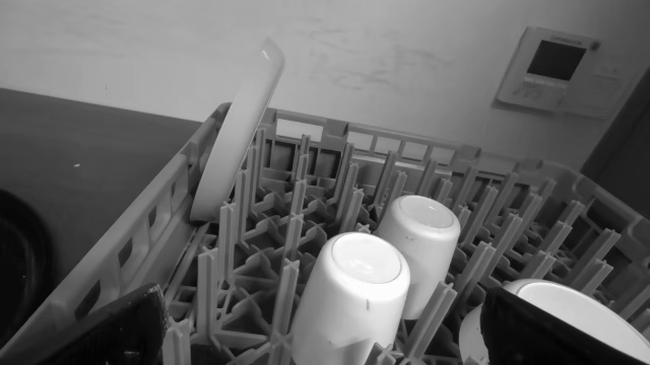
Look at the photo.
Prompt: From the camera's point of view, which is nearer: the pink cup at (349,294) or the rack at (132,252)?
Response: pink cup

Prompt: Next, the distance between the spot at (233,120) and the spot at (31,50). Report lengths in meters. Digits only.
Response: 0.551

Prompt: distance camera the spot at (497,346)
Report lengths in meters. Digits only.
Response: 0.086

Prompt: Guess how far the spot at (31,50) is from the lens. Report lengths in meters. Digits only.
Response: 0.544

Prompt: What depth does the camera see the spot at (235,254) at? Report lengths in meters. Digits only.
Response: 0.318

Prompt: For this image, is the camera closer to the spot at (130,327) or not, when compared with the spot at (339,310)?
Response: yep

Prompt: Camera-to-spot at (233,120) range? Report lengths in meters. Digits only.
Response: 0.234

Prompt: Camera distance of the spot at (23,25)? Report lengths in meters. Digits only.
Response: 0.527

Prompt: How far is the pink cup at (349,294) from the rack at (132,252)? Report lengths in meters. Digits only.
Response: 0.149

